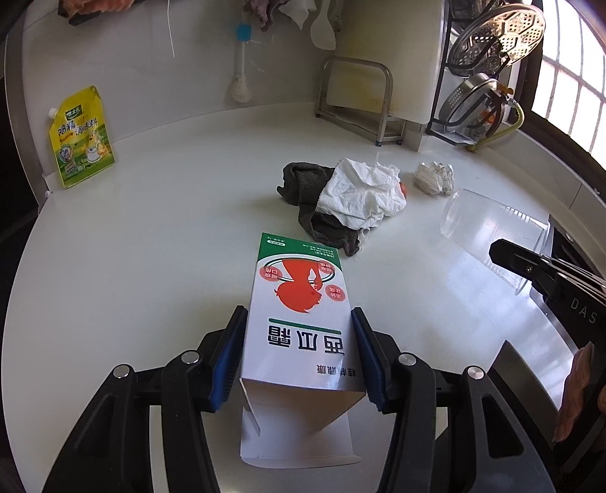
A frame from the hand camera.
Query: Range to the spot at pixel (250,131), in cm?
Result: Roughly 45.2 cm
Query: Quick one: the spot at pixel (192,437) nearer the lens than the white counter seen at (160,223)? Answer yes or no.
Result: Yes
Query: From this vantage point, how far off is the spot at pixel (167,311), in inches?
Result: Roughly 6.3 in
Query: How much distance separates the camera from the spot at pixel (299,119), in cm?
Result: Roughly 52.6 cm
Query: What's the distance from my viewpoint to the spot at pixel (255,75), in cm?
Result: Roughly 42.0 cm
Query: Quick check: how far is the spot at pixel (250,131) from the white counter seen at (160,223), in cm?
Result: Roughly 31.0 cm
